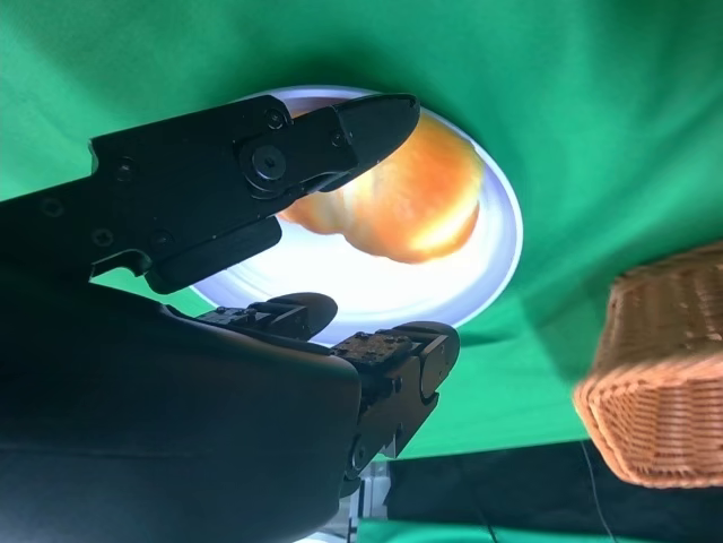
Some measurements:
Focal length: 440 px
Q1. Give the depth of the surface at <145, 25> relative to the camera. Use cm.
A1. approx. 17.1 cm

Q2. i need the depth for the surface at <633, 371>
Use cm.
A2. approx. 20.5 cm

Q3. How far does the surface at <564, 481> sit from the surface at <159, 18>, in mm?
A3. approx. 790 mm

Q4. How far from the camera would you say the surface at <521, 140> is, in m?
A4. approx. 0.199 m

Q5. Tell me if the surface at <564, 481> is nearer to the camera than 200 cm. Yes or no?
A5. yes

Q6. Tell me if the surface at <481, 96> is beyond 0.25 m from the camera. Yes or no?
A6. no

